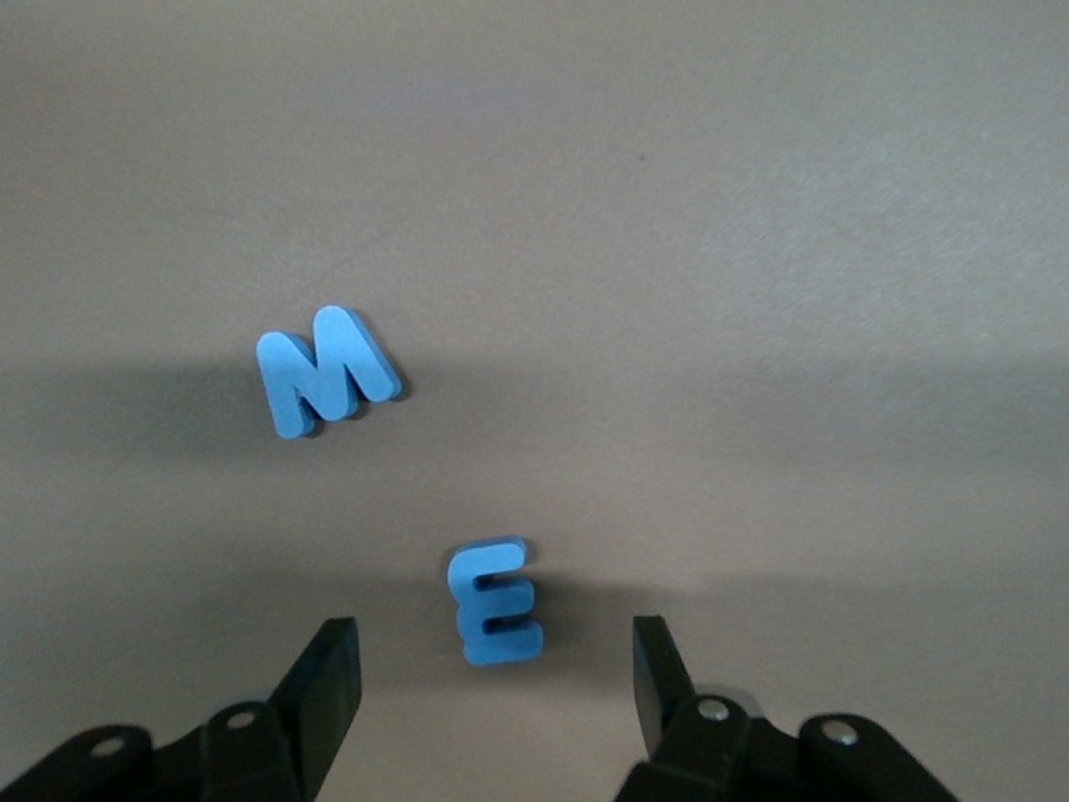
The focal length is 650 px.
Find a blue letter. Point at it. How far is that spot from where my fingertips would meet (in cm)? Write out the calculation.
Where the fingertips would meet: pixel (495, 639), depth ~ 16.4 cm
Blue letter: pixel (303, 380), depth ~ 19.1 cm
Ahead = object depth - fingertip depth = 19.1 - 16.4 = 2.7 cm
Right of the fingertips ~ -5.9 cm
Down from the fingertips ~ -6.7 cm
Distance = sqrt(ahead**2 + right**2 + down**2) = sqrt(2.7**2 + (-5.9)**2 + (-6.7)**2) = 9.3 cm
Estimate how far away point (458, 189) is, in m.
0.19
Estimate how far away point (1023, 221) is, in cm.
17.7
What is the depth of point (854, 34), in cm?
17.5
